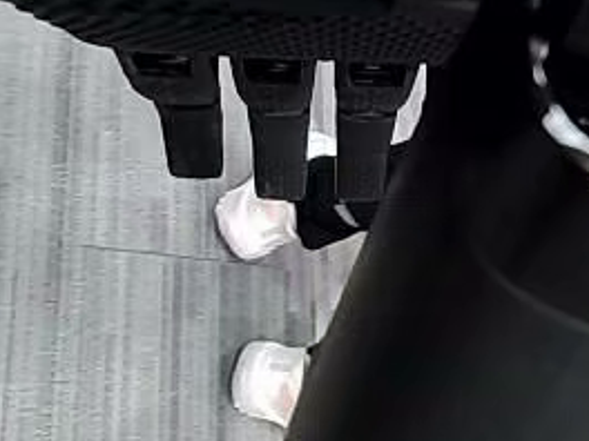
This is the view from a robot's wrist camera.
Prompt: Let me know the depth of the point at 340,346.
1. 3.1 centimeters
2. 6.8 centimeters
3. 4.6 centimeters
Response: 2. 6.8 centimeters

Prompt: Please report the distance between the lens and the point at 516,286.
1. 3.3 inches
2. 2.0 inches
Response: 2. 2.0 inches

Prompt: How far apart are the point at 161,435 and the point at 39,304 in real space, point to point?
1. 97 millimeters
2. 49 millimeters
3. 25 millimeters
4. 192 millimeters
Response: 4. 192 millimeters

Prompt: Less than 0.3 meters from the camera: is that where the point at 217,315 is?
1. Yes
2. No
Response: 2. No

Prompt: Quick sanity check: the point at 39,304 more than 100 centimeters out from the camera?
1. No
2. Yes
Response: 1. No

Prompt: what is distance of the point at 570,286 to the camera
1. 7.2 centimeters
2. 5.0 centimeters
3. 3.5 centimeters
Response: 2. 5.0 centimeters

